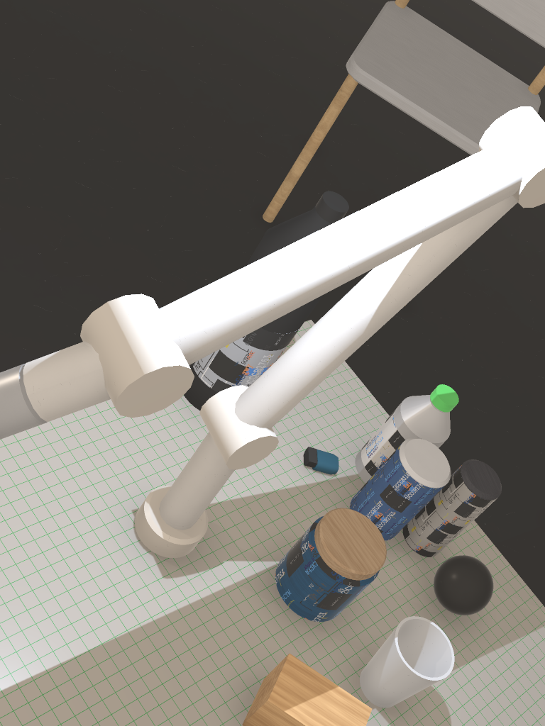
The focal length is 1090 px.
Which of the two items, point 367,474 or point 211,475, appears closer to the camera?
point 211,475

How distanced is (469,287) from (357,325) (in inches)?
76.64

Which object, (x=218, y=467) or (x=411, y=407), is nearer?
(x=218, y=467)

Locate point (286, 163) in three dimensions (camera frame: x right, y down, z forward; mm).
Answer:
(36, -513, 2803)

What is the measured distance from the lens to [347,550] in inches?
43.02

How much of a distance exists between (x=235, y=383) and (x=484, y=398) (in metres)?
1.423

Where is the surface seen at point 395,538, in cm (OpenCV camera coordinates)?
(14.4, 20.6, 127.9)

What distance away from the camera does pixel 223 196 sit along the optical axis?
8.507ft

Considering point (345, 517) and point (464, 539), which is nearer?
point (345, 517)

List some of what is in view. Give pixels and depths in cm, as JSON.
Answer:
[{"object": "can", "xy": [402, 486], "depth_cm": 119.3}]

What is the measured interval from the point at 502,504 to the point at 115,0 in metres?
1.680

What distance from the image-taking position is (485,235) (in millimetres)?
3016

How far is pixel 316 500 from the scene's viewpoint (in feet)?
4.138

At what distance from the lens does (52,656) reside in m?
0.993

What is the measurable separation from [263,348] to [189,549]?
0.231 meters

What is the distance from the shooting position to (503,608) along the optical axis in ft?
4.214

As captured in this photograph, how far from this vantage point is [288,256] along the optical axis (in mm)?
737

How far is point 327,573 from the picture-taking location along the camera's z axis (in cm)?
108.8
